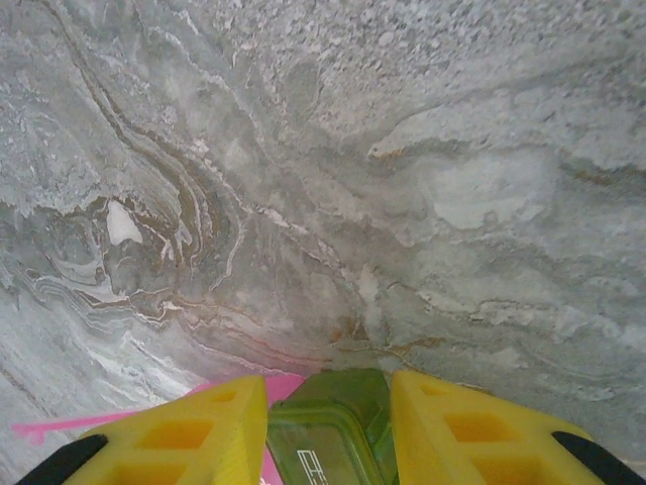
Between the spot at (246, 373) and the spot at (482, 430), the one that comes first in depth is the spot at (482, 430).
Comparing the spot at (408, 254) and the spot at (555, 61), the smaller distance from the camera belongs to the spot at (555, 61).
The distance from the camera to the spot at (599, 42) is 6.6 centimeters.
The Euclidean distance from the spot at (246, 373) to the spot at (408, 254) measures 7.6 centimeters.
